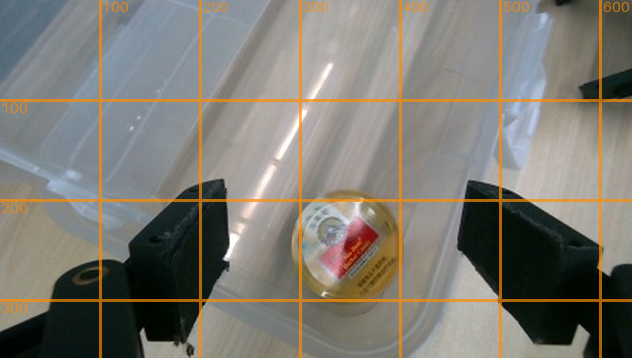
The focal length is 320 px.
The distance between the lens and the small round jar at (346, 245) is 221 mm.
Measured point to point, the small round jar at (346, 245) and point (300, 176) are 64 mm apart.
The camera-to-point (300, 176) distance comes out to 249 mm.
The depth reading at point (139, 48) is 293 mm.
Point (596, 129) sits 249 mm from the camera.
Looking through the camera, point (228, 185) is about 250 mm away.
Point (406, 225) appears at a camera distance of 234 mm.
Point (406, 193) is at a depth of 242 mm.
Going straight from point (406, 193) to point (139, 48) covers 268 mm.
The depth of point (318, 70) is 277 mm.
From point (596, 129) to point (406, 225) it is 171 mm.
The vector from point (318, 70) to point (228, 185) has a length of 123 mm.
